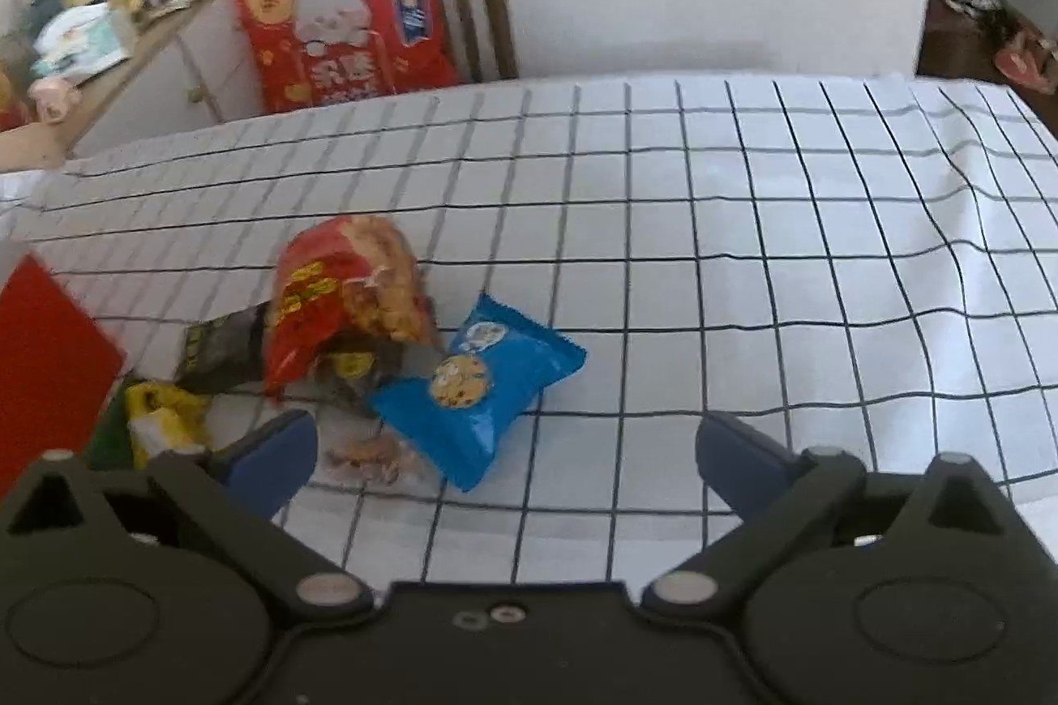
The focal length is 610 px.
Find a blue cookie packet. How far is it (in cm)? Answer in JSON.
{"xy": [503, 357], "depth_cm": 25.7}
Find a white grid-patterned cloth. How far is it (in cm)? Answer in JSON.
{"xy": [889, 273], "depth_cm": 28.1}
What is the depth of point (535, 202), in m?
0.368
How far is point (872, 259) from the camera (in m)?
0.290
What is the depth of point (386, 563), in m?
0.234
